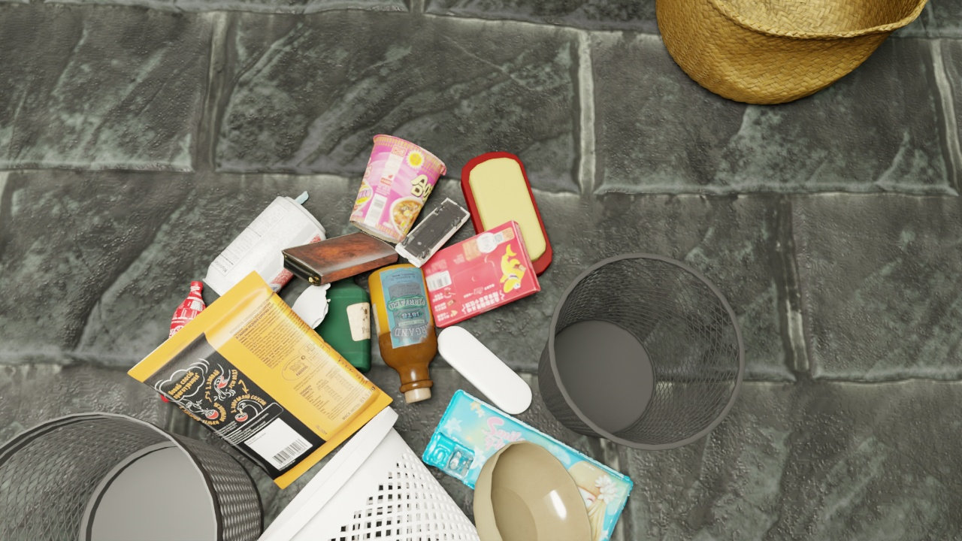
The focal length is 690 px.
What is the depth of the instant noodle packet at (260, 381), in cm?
72.5
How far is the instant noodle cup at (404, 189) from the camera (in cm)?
84.3
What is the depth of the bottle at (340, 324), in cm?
80.9
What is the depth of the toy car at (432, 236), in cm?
83.8
